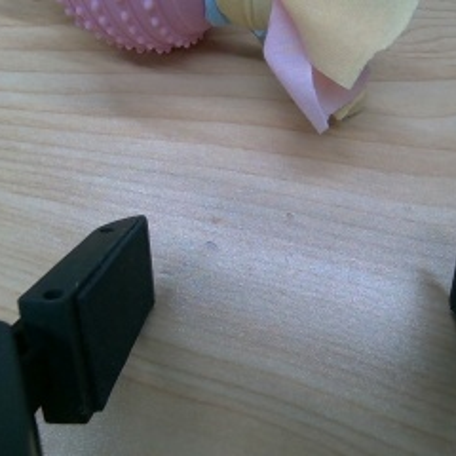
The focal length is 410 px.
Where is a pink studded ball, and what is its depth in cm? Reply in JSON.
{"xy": [158, 25], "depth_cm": 11.9}
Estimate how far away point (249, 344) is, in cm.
9.7
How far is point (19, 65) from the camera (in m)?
0.141
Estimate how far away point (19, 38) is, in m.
0.147
